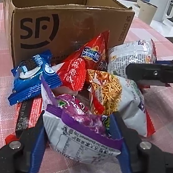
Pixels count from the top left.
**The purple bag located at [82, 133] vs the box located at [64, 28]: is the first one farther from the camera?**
No

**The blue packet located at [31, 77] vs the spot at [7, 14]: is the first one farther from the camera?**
No

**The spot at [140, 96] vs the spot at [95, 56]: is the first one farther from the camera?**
No

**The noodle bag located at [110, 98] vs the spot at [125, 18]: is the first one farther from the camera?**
No

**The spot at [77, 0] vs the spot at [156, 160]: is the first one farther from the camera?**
Yes

